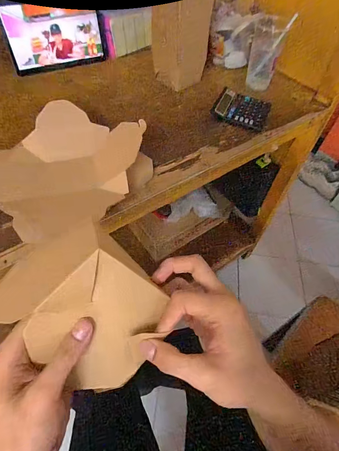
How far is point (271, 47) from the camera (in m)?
0.71
